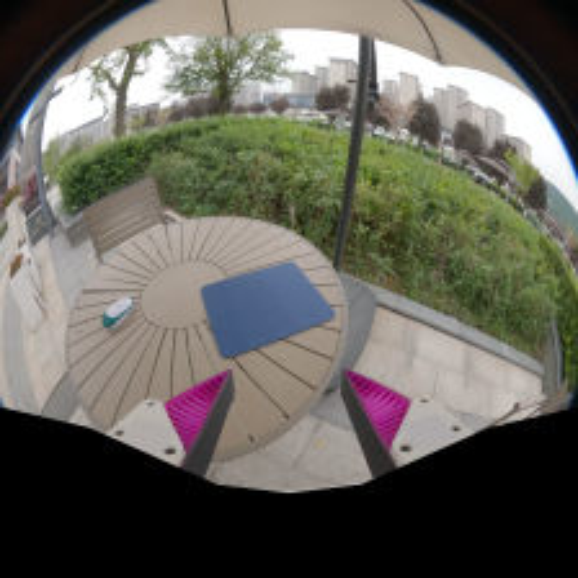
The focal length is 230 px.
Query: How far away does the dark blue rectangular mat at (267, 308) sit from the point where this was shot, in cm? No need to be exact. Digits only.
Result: 48
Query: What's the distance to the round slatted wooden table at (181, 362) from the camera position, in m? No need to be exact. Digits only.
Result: 0.38
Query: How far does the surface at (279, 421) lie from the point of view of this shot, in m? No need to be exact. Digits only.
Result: 0.31
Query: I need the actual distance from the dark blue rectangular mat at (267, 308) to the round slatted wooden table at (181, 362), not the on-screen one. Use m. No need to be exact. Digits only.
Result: 0.21
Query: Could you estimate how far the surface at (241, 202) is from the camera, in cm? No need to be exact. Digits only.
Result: 199
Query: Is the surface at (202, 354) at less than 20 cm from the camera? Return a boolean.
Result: False
